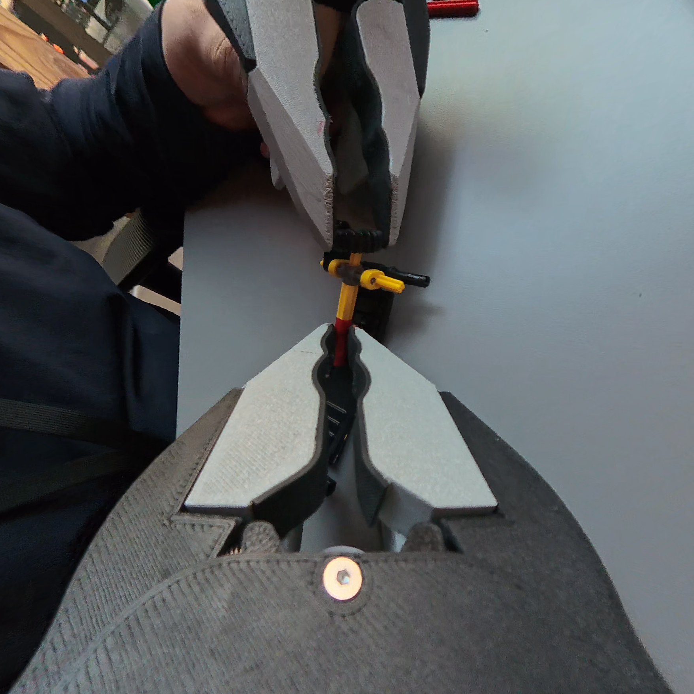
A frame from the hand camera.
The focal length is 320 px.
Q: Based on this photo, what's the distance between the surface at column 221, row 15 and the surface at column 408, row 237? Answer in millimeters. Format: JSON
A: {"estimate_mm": 105}
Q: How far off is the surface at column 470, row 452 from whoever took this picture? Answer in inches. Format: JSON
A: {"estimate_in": 3.0}
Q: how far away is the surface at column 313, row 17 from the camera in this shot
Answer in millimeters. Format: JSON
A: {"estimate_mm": 123}
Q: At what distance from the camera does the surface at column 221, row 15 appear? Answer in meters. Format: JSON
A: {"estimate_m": 0.113}
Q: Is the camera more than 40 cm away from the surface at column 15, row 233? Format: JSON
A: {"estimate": false}
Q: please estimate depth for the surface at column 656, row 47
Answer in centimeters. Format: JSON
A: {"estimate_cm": 12.1}
